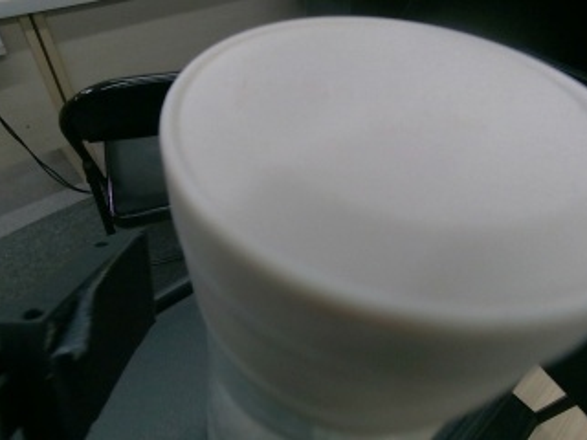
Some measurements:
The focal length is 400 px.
How far back from the lens is pixel x=147, y=147 (metres)? 0.93 m
Depth estimate for pixel x=213, y=28, please. Use metres. 1.39 m
Depth of pixel x=169, y=54 from the viewer (metres)? 1.35 m
Say which is nearer to the lens: pixel x=180, y=28 or pixel x=22, y=88. pixel x=22, y=88
